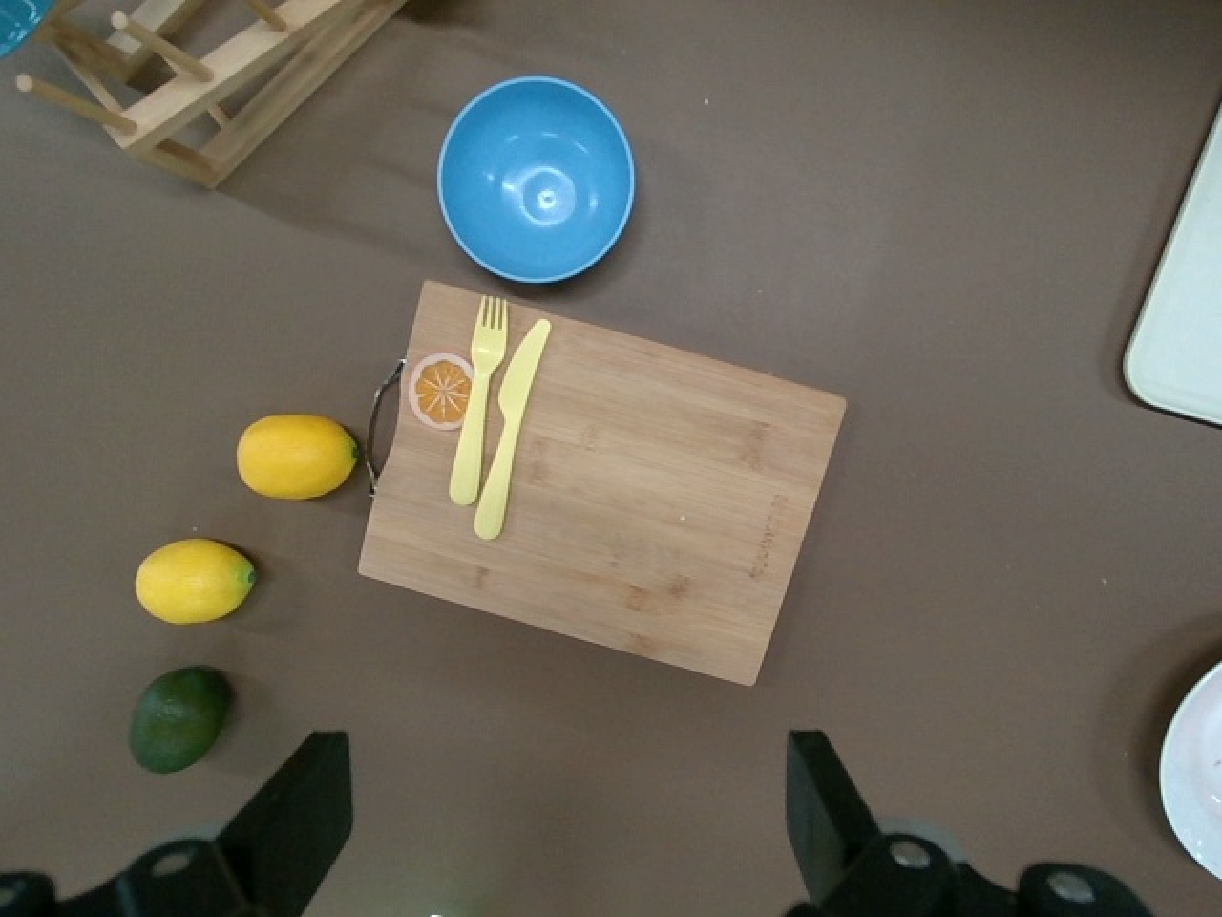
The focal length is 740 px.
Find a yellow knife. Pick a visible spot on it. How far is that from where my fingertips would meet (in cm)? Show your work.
Where the fingertips would meet: pixel (570, 746), depth ≈ 16.4 cm
Yellow knife: pixel (516, 386), depth ≈ 55.8 cm
Ahead = object depth − fingertip depth = 55.8 − 16.4 = 39.4 cm
Right of the fingertips ≈ -6.5 cm
Down from the fingertips ≈ -12.2 cm
Straight-line distance = √(ahead² + right² + down²) = √(39.4² + (-6.5)² + (-12.2)²) = 41.8 cm
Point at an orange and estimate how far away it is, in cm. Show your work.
Pixel: (440, 383)
Opposite edges: (432, 426), (444, 354)
Size in the image = √((444 − 432)² + (426 − 354)²) = 73 px
Actual size ≈ 5.5 cm
Depth = focal length × actual size / size in the image = 740 × 5.5 / 73 = 55.8 cm
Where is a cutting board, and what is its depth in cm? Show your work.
Pixel: (669, 472)
Opposite edges: (396, 426), (801, 544)
Size in the image = √((801 − 396)² + (544 − 426)²) = 422 px
Actual size ≈ 32.5 cm
Depth = focal length × actual size / size in the image = 740 × 32.5 / 422 = 57.0 cm
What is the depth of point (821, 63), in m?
0.530
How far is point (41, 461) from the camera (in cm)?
59.9
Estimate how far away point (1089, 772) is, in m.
0.594
